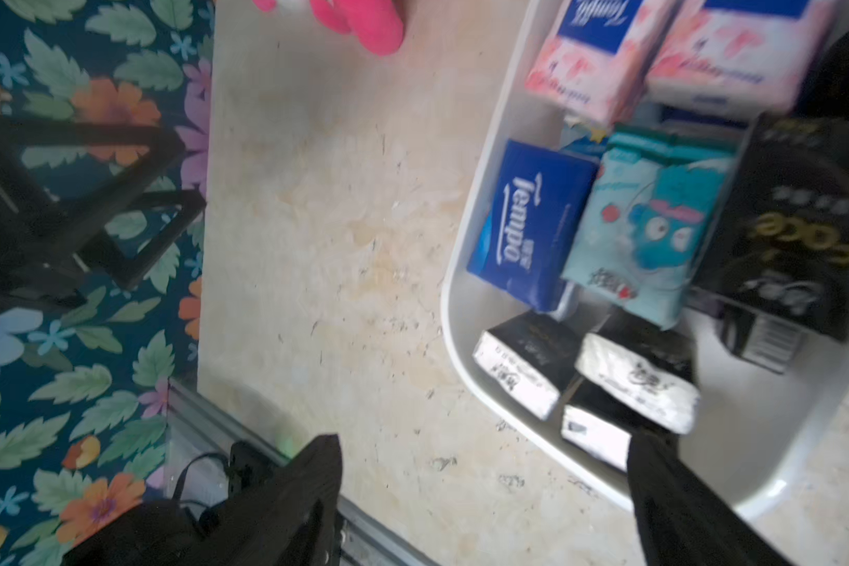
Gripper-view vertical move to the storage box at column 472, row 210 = up
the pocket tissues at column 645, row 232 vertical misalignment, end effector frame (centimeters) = up by 3.2
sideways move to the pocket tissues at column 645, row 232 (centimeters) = right by 7.1
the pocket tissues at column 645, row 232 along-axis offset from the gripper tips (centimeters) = 7.0
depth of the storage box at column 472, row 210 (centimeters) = 18.1
